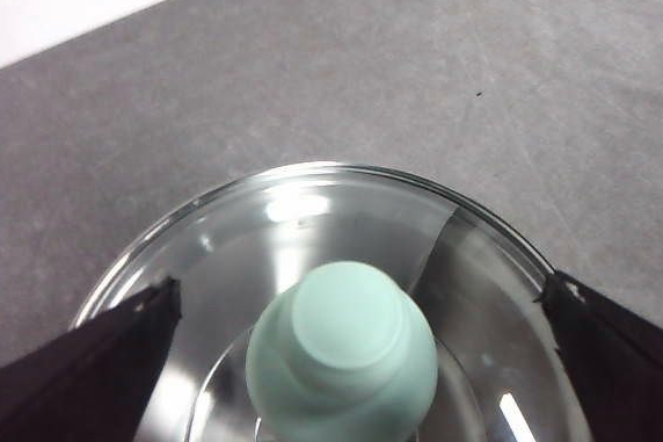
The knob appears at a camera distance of 12 cm.
